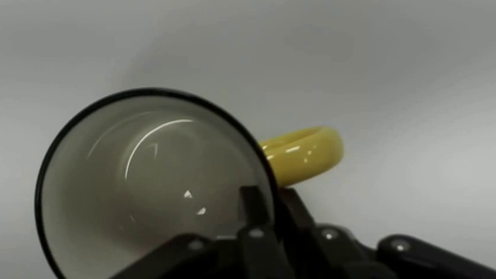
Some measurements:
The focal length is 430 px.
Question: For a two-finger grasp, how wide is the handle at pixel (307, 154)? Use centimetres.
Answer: 2.1

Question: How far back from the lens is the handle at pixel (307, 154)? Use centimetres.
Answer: 17.7

